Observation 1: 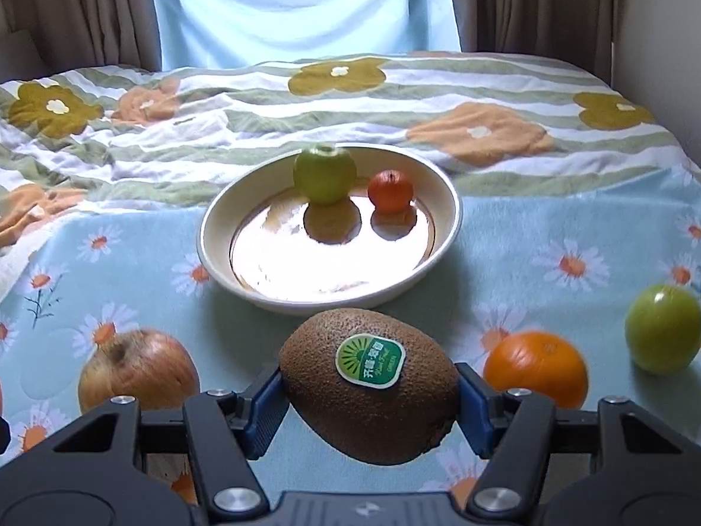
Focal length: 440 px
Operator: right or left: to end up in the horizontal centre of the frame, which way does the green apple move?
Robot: left
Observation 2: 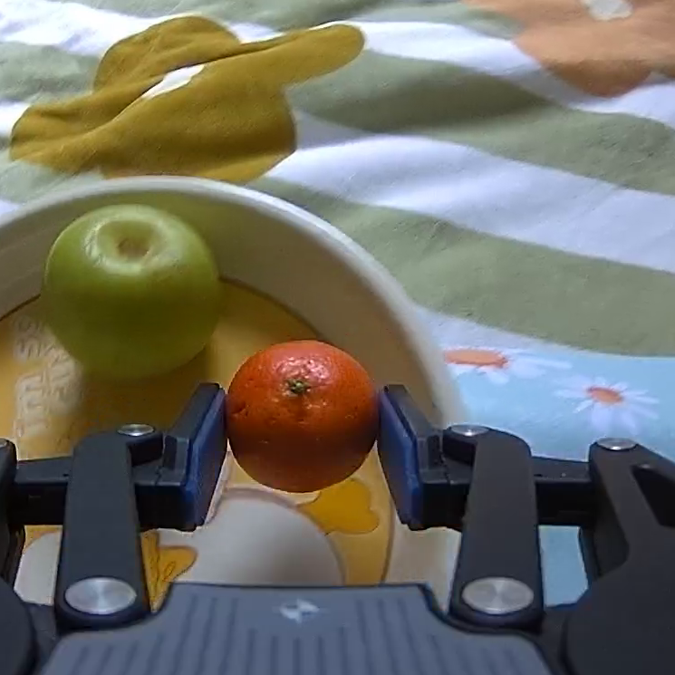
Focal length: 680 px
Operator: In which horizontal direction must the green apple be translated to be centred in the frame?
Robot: right
